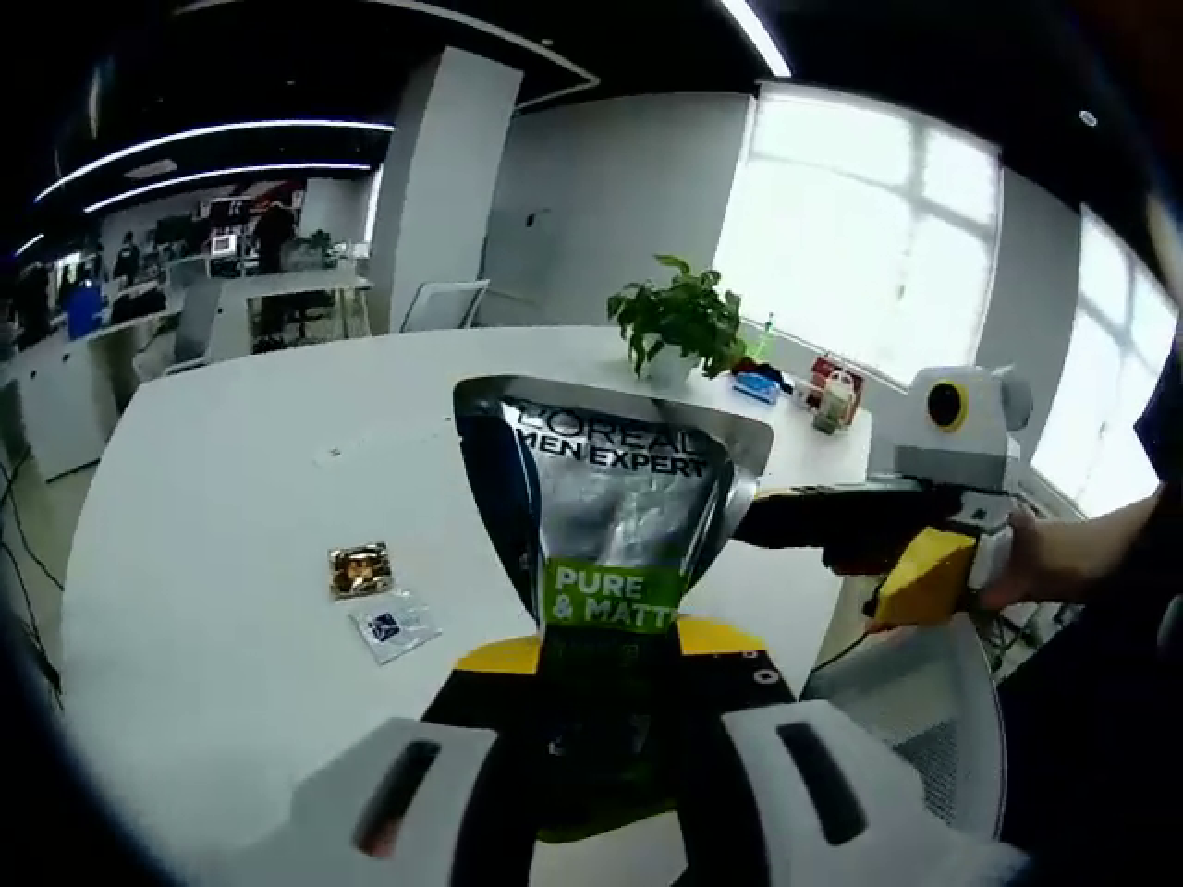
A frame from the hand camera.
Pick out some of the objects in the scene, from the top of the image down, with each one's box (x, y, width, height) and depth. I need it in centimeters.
1. green potted plant: [608, 255, 137, 129], 92.1 cm
2. office chair: [399, 279, 91, 54], 116.2 cm
3. red paper bag: [806, 355, 59, 70], 124.6 cm
4. blue tissue pack: [732, 373, 48, 32], 117.2 cm
5. white plastic packet: [349, 588, 91, 75], 27.4 cm

